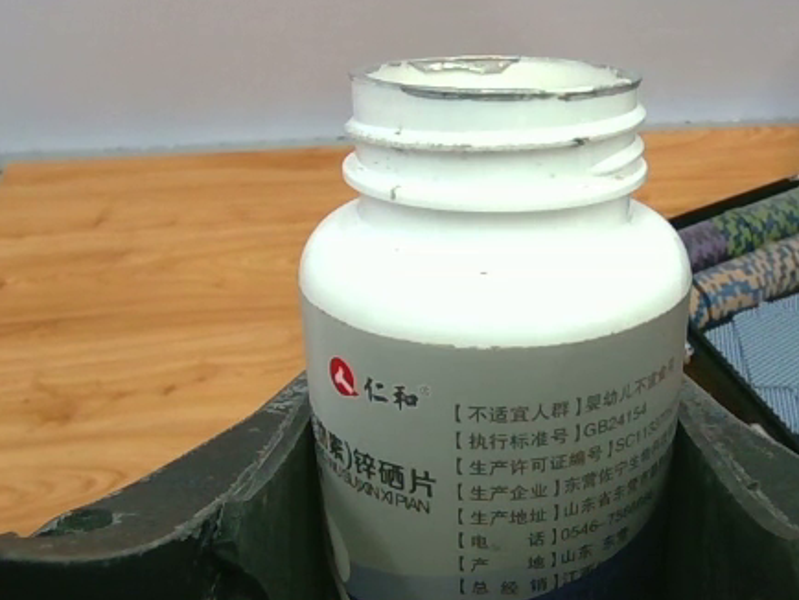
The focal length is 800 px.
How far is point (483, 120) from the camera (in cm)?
7.9
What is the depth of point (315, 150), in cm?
72.8
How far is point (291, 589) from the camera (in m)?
0.09
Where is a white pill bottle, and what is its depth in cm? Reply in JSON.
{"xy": [496, 275], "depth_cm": 8.2}
